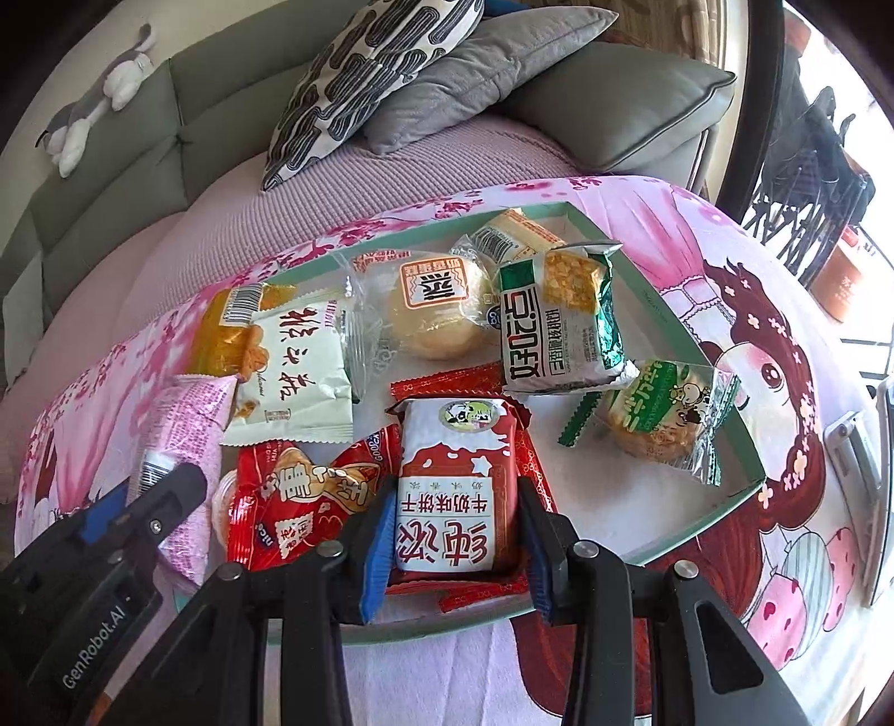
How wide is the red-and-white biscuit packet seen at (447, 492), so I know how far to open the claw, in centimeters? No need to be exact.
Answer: about 4 cm
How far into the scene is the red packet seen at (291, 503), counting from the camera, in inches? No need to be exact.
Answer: about 4 in
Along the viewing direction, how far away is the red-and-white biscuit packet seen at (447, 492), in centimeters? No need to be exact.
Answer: about 11 cm
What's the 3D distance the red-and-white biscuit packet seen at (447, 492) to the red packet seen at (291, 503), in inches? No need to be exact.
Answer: about 2 in
